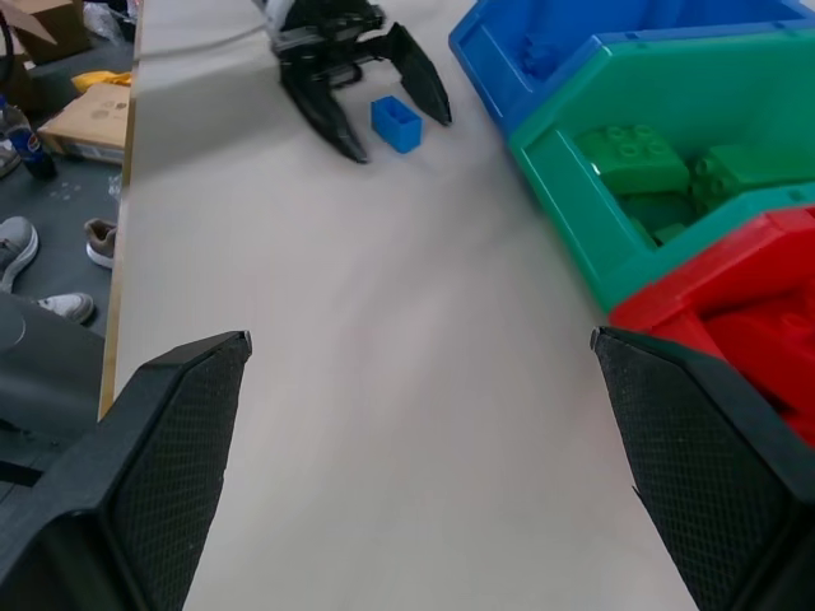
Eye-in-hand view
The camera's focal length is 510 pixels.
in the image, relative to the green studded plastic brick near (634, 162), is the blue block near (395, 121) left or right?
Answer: Left.
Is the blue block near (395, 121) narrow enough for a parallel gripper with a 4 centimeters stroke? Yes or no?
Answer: Yes.
